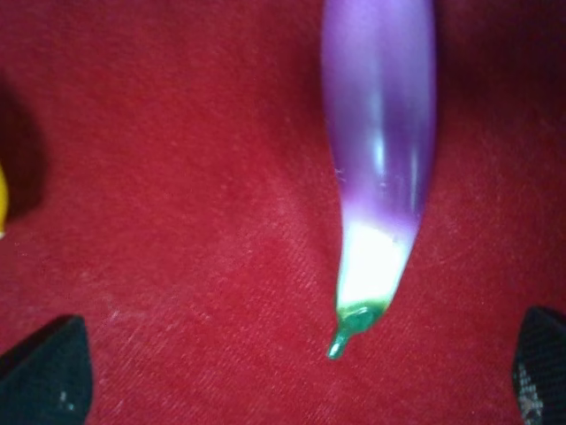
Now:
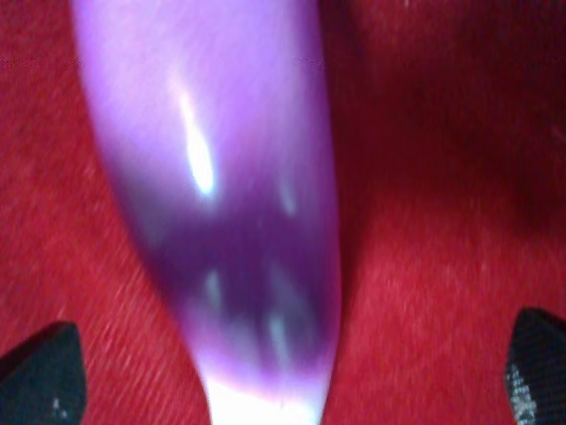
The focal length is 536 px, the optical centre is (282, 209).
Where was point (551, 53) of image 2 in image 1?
[540, 71]
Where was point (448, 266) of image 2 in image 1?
[477, 193]
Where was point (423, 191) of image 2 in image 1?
[466, 144]
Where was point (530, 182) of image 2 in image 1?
[526, 144]
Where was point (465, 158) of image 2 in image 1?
[491, 126]
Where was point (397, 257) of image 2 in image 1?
[448, 184]
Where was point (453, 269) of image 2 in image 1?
[480, 195]
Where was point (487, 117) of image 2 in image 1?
[504, 103]
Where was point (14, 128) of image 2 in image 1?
[246, 86]
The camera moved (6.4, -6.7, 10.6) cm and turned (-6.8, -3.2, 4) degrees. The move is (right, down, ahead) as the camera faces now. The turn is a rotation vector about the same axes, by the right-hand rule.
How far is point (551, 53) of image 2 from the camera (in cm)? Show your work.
Match in image 1: (540, 71)
Lens distortion: small
Without the rotation = (540, 71) rotated by (6.8, 3.2, -4) degrees = (576, -25)
Parallax in y = -25 - 53 = -78 px
Pixels from centre = -25 - 209 = -234 px
Depth = (focal length * move down - pixels from centre * move ahead) / parallax = (536 * (-6.7) - (-234) * 10.6) / (-78) = (-3591.2 - (-2480.4)) / (-78) = -1110.8 / (-78) = 14.2 cm
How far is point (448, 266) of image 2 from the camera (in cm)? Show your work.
Match in image 1: (477, 193)
Lens distortion: small
Without the rotation = (477, 193) rotated by (6.8, 3.2, -4) degrees = (510, 113)
Parallax in y = 113 - 266 = -153 px
Pixels from centre = 113 - 209 = -96 px
Depth = (focal length * move down - pixels from centre * move ahead) / parallax = (536 * (-6.7) - (-96) * 10.6) / (-153) = (-3591.2 - (-1017.6)) / (-153) = -2573.6 / (-153) = 16.8 cm
